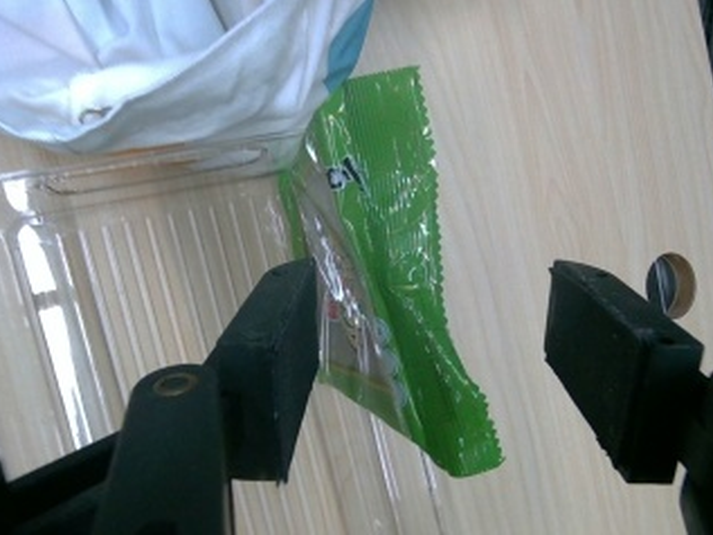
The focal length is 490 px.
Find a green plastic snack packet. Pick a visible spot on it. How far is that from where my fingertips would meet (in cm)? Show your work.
Where the fingertips would meet: at (429, 293), depth ≈ 11.2 cm
Green plastic snack packet: at (360, 187), depth ≈ 14.0 cm
Forward = object depth - fingertip depth = 14.0 - 11.2 = 2.8 cm
Right of the fingertips ≈ -1.7 cm
Down from the fingertips ≈ -2.9 cm
Straight-line distance = sqrt(forward^2 + right^2 + down^2) = sqrt(2.8^2 + (-1.7)^2 + (-2.9)^2) = 4.4 cm
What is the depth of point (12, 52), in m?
0.204
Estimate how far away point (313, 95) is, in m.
0.215
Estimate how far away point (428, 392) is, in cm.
13.7
